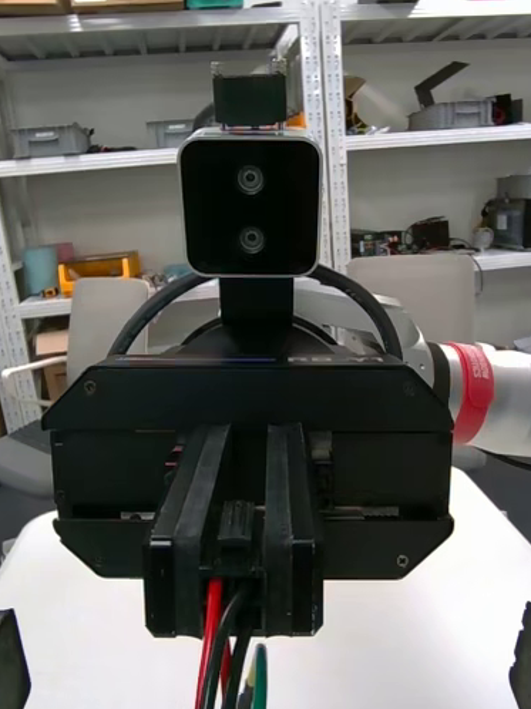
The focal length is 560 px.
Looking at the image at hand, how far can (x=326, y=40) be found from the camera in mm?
2383

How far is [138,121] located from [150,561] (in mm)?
2974

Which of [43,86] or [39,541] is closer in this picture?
[39,541]

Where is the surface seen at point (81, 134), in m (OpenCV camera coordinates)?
(-0.776, -0.932, 2.411)

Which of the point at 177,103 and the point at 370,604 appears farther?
the point at 177,103

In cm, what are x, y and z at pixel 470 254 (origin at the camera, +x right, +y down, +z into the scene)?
(109.8, -53.7, 296.6)

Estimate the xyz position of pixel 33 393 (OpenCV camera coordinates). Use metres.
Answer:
(-0.959, 0.164, 2.337)

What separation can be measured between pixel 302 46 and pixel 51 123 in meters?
1.244

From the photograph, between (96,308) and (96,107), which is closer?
(96,308)

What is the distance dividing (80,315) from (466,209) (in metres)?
2.251

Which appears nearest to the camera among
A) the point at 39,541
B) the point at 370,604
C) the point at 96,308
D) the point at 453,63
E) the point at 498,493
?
the point at 370,604

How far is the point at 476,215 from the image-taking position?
3181 mm

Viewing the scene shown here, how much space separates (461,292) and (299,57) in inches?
51.11

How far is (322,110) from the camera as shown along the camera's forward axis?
2.462 m

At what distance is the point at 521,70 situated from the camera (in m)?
2.842

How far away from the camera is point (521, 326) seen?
3356 millimetres

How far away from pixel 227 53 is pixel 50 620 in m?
2.745

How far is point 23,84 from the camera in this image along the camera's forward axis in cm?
268.3

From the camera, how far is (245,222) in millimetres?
182

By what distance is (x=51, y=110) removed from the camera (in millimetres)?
2721

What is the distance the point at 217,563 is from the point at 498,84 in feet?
10.886

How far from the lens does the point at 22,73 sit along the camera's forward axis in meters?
2.672

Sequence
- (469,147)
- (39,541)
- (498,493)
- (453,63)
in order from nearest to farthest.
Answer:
(39,541) < (498,493) < (453,63) < (469,147)
